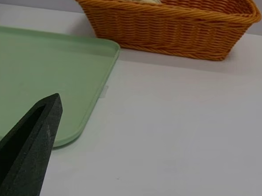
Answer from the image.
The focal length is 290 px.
the orange basket @ column 170, row 24 z-depth	44.6 cm
the surface at column 110, row 173 z-depth	26.7 cm
the surface at column 146, row 0 z-depth	51.8 cm
